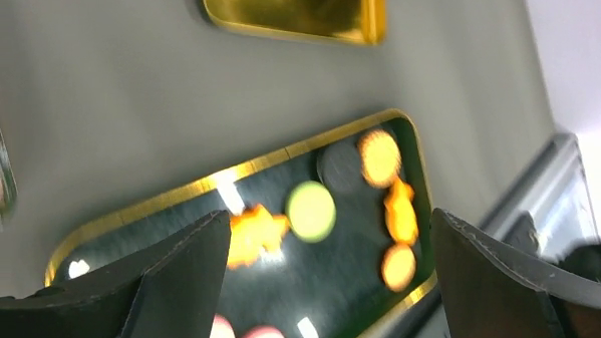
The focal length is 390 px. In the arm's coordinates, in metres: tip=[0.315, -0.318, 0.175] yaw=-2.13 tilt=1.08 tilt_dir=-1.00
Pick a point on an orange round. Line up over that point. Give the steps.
Orange round: pixel (399, 264)
Spot straight below the gripper: (195, 205)
Error right in the image ≈ 0.202 m
Error up in the image ≈ -0.063 m
Image right, in the arm's axes = (cos(yaw), sin(yaw)) = (cos(-2.13), sin(-2.13)) = (-0.531, -0.848)
Image up, in the arm's axes = (-sin(yaw), cos(yaw)) = (0.848, -0.531)
Move = error right * image right + error up * image up = 0.202 * (-0.531, -0.848) + (-0.063) * (0.848, -0.531) = (-0.161, -0.138) m
New position = tip + move = (0.315, -0.318) + (-0.161, -0.138) = (0.154, -0.456) m
Distance to move = sqrt((-0.161)^2 + (-0.138)^2) = 0.212 m
Lined up to begin with (within 0.02 m)? 0.212 >= 0.02, so no
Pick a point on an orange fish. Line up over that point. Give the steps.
Orange fish: pixel (399, 213)
Spot straight below the gripper: (195, 205)
Error right in the image ≈ 0.192 m
Error up in the image ≈ -0.012 m
Image right, in the arm's axes = (cos(yaw), sin(yaw)) = (cos(-2.13), sin(-2.13)) = (-0.531, -0.848)
Image up, in the arm's axes = (-sin(yaw), cos(yaw)) = (0.848, -0.531)
Move = error right * image right + error up * image up = 0.192 * (-0.531, -0.848) + (-0.012) * (0.848, -0.531) = (-0.112, -0.156) m
New position = tip + move = (0.315, -0.318) + (-0.112, -0.156) = (0.203, -0.474) m
Distance to move = sqrt((-0.112)^2 + (-0.156)^2) = 0.192 m
Lined up to begin with (within 0.02 m)? 0.192 >= 0.02, so no
